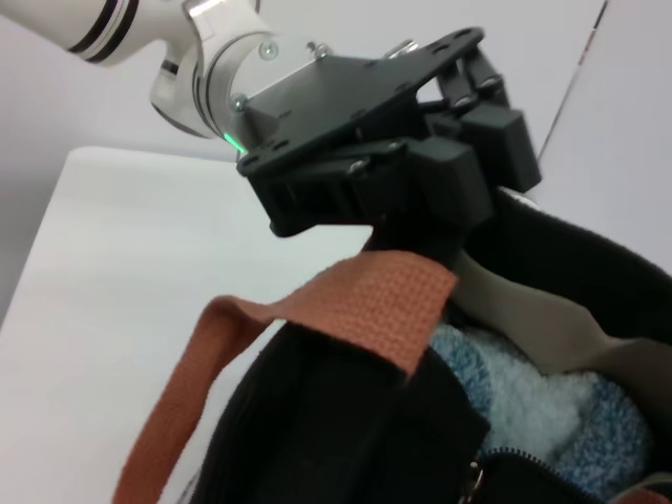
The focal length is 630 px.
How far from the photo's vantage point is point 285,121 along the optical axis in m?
0.211

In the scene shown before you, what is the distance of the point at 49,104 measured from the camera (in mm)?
714

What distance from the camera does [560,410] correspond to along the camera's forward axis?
8.82 inches

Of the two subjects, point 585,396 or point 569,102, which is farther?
point 569,102

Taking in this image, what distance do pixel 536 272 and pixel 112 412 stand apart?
0.352 metres

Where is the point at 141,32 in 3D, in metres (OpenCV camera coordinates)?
(-0.104, -0.114, 0.331)

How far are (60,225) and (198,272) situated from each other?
0.466ft

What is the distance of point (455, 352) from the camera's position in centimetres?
22.0

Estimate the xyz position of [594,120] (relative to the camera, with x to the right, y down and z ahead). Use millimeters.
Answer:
(304, -161, 775)

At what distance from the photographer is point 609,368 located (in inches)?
8.56

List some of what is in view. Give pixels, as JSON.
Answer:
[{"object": "zipper", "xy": [505, 463]}]

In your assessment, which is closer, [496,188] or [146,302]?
[496,188]

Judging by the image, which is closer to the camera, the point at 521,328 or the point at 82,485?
the point at 521,328

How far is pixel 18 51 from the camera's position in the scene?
0.679 metres

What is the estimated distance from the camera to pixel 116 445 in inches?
16.76

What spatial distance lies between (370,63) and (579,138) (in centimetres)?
65.2

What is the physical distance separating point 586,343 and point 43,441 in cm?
35.7

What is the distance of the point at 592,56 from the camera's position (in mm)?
783
